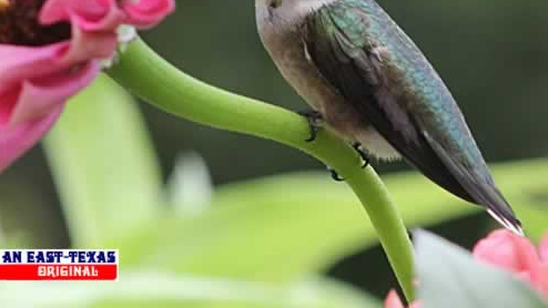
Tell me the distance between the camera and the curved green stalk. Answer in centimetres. 25.5 cm
